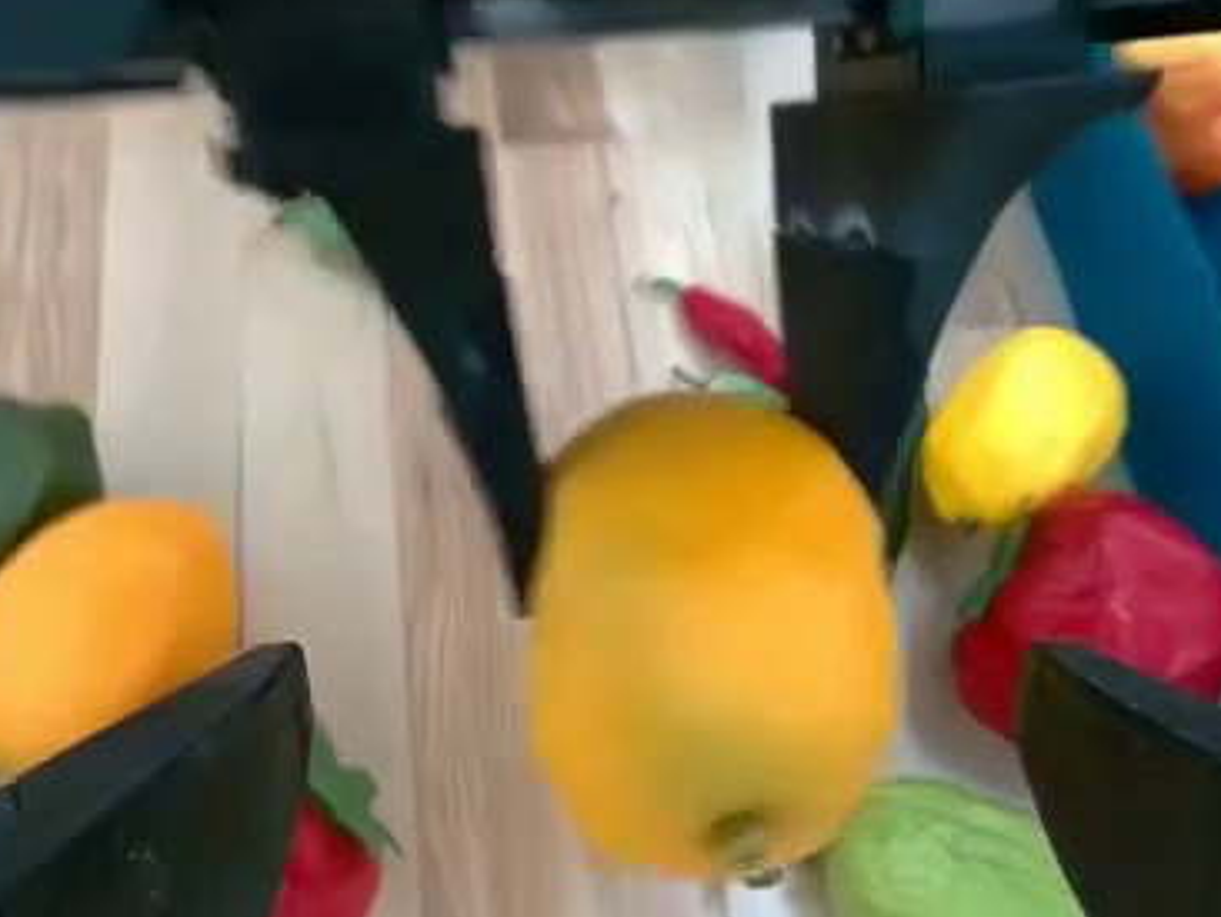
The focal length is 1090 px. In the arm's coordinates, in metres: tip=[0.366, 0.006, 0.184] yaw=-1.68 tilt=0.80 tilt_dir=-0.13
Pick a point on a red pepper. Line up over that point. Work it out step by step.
Red pepper: pixel (1102, 581)
Going straight down, the gripper lands at: (647, 760)
Error right in the image ≈ 0.118 m
Error up in the image ≈ 0.064 m
Image right, in the arm's axes = (cos(yaw), sin(yaw)) = (cos(-1.68), sin(-1.68)) = (-0.109, -0.994)
Image up, in the arm's axes = (-sin(yaw), cos(yaw)) = (0.994, -0.109)
Move = error right × image right + error up × image up = 0.118 × (-0.109, -0.994) + 0.064 × (0.994, -0.109) = (0.051, -0.124) m
Target = tip + move = (0.366, 0.006) + (0.051, -0.124) = (0.417, -0.118) m
Distance to move = √(0.051² + (-0.124)²) = 0.134 m
Lined up already (within 0.02 m)? 0.134 ≥ 0.02, so no
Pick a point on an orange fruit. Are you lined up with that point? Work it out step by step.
Orange fruit: pixel (718, 701)
Going straight down, the gripper lands at: (647, 760)
Error right in the image ≈ 0.008 m
Error up in the image ≈ 0.006 m
Image right, in the arm's axes = (cos(yaw), sin(yaw)) = (cos(-1.68), sin(-1.68)) = (-0.109, -0.994)
Image up, in the arm's axes = (-sin(yaw), cos(yaw)) = (0.994, -0.109)
Move = error right × image right + error up × image up = 0.008 × (-0.109, -0.994) + 0.006 × (0.994, -0.109) = (0.005, -0.009) m
Target = tip + move = (0.366, 0.006) + (0.005, -0.009) = (0.371, -0.003) m
Distance to move = √(0.005² + (-0.009)²) = 0.010 m
Lined up (within 0.02 m)? 0.010 < 0.02, so yes
